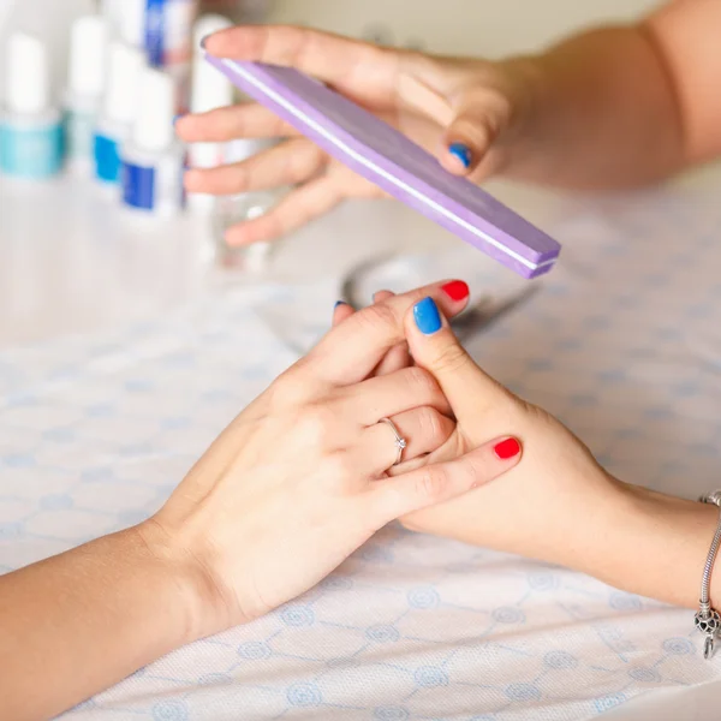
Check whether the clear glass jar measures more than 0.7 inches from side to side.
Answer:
Yes
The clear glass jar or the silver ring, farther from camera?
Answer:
clear glass jar
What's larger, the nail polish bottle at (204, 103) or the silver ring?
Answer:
nail polish bottle
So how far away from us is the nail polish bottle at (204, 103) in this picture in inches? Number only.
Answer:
35.0
